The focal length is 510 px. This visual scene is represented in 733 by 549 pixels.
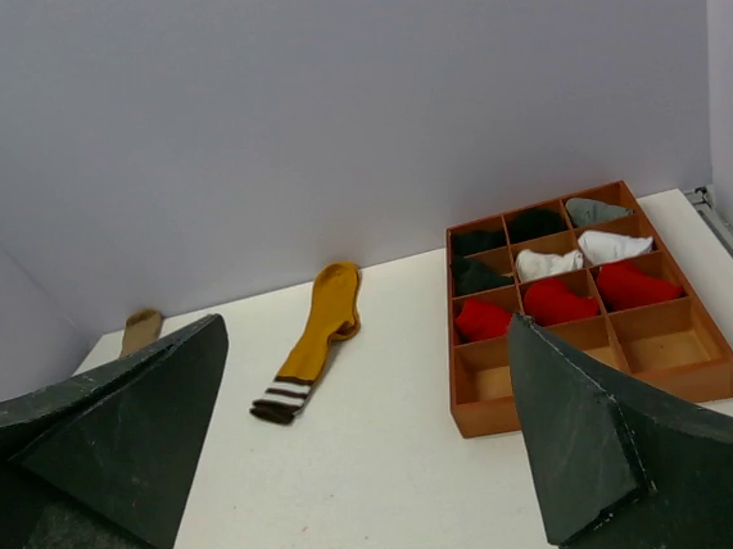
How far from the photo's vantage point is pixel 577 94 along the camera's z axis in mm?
657

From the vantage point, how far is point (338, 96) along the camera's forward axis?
27.66 inches

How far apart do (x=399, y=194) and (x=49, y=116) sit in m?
0.554

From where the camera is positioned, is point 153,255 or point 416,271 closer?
point 416,271

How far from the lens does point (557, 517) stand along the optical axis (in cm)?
10.5

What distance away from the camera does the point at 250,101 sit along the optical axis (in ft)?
2.378

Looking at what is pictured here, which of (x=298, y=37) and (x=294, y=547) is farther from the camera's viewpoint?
(x=298, y=37)

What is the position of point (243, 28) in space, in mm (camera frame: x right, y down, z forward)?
(-163, -325, 663)

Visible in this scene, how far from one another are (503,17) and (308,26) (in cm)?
24.9

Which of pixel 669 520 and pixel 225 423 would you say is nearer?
pixel 669 520

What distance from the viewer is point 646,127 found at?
67.1 cm

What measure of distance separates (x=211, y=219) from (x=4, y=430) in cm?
83.0

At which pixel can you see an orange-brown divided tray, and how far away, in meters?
(681, 379), 0.444 meters

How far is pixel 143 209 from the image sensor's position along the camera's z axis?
0.870 m

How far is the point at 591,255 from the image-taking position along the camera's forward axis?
60.5cm

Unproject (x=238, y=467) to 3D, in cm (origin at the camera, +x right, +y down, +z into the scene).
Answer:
(-15.8, 23.8, 62.7)

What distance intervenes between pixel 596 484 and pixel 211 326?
102 mm

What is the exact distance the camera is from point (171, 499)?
11.5 centimetres
